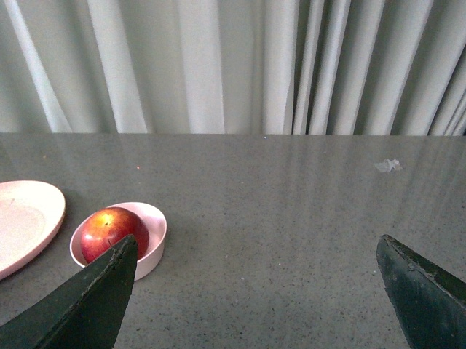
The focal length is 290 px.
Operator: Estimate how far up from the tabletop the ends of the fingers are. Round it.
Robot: 23 centimeters.
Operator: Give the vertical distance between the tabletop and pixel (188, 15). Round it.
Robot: 26 centimeters.
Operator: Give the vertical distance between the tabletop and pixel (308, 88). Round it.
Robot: 12 centimeters.
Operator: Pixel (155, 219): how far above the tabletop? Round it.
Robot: 3 centimeters.
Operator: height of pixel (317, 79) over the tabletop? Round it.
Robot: 14 centimeters.
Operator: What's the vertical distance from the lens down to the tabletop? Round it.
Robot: 31 centimeters.
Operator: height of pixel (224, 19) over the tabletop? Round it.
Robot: 25 centimeters.
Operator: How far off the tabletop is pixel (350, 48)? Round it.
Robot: 20 centimeters.
